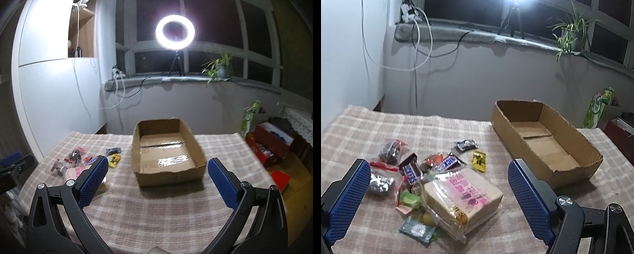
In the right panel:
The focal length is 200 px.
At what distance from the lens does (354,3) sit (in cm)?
36.8

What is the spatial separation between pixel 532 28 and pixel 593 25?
2.236 feet

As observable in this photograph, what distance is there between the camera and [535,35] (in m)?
1.495

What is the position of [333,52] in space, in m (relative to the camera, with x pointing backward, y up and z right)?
(-0.333, 0.166, -0.319)

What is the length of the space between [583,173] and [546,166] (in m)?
0.101

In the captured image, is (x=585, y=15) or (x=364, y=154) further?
(x=585, y=15)

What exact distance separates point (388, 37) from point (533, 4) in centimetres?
123.7

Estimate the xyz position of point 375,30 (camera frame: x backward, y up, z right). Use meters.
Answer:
(-0.562, 0.336, -0.348)

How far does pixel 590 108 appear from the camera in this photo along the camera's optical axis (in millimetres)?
1004

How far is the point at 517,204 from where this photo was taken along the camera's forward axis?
0.980ft

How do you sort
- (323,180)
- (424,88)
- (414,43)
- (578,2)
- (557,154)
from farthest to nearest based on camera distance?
(578,2), (424,88), (414,43), (557,154), (323,180)

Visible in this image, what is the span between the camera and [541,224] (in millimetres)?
77

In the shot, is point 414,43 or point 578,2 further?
point 578,2

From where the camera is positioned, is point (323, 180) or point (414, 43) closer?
point (323, 180)

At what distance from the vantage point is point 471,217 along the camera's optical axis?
21.5 centimetres

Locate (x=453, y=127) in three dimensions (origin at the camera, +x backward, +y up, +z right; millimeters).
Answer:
(-464, 0, -56)

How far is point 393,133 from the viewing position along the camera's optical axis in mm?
393

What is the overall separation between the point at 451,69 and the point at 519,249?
0.733 meters

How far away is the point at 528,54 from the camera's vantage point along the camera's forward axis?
82.0 centimetres

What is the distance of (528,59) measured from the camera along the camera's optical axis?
832 millimetres

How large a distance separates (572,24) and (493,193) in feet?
2.882

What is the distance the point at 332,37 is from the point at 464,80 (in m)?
0.591

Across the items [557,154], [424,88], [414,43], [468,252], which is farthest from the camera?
[424,88]
